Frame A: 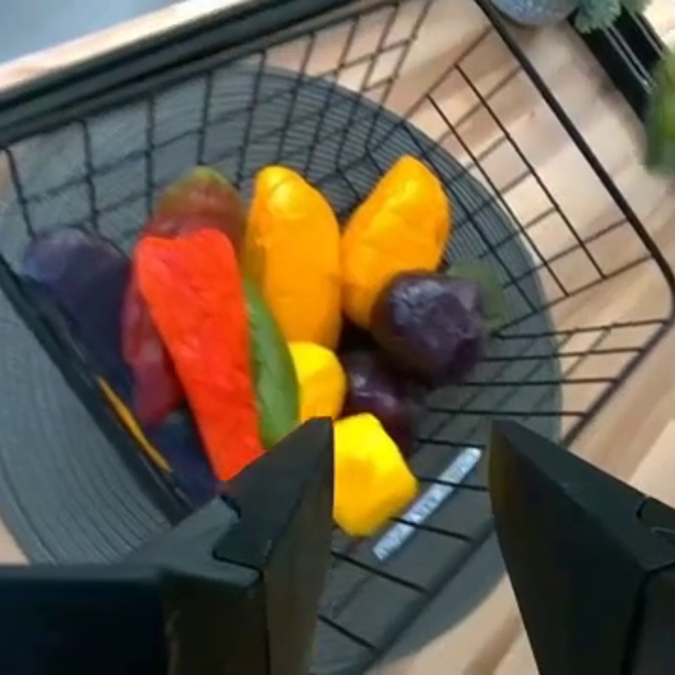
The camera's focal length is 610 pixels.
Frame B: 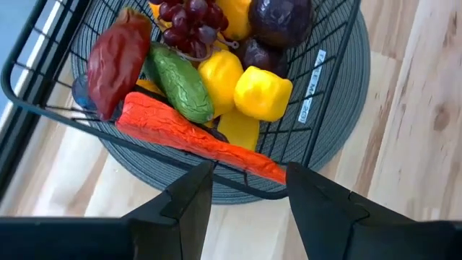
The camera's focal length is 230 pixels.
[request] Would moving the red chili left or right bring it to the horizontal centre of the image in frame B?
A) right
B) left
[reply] A
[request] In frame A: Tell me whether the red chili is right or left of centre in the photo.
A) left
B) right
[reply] A
